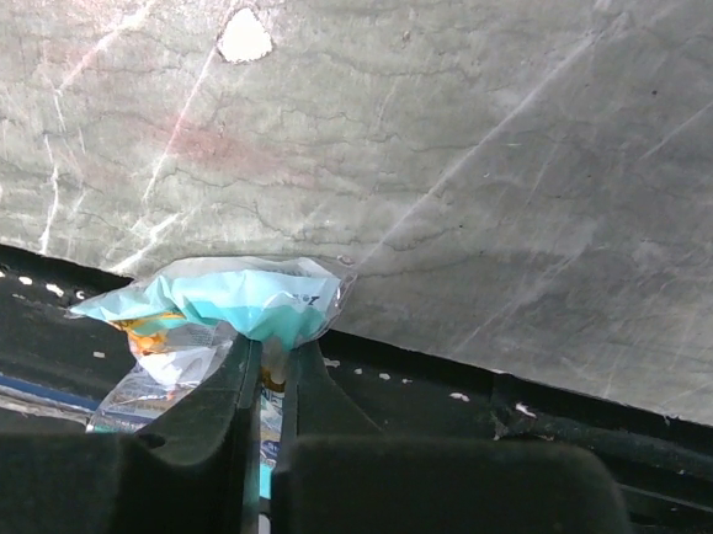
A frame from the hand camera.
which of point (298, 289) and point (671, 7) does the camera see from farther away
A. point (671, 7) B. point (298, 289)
B. point (298, 289)
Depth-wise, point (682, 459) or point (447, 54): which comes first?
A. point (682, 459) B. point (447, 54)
B. point (447, 54)
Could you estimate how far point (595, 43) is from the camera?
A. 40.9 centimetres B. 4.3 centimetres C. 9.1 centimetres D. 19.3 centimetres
C. 9.1 centimetres
